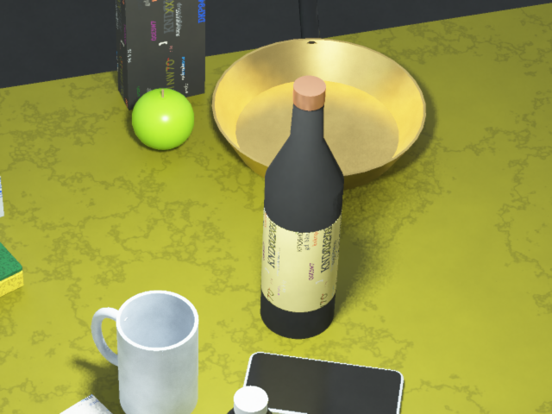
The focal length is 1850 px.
- Find the depth of the bottle at column 302, row 222. Use metres.
- I'd estimate 1.76 m.
- Who is nearer to the camera, the point at column 319, row 279 or the pan at column 355, row 103?
- The point at column 319, row 279 is closer.
- Can you tell how far the mug at column 152, row 367 is from the camera in metres?
- That's 1.72 m.
- Estimate how far from the lens the point at column 187, row 53 is. Use metres.
- Around 2.09 m.
- is the point at column 367, row 390 behind the point at column 248, row 133 depth-wise
- No
